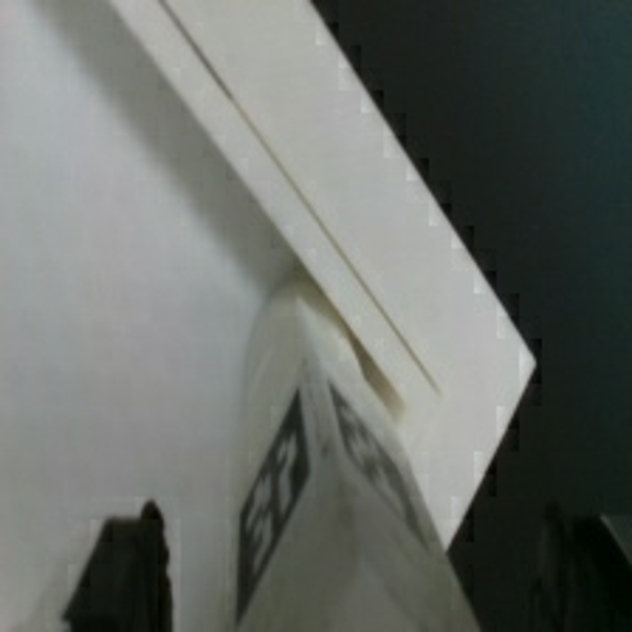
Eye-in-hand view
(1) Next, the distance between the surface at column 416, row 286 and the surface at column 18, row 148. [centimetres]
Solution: 10.8 centimetres
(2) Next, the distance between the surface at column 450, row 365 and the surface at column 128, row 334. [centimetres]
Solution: 9.3 centimetres
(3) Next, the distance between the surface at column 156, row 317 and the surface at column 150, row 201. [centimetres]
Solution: 1.9 centimetres
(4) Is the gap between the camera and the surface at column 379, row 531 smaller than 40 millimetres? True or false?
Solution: False
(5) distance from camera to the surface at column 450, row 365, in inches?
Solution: 4.7 inches
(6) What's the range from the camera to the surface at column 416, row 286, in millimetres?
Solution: 115 millimetres
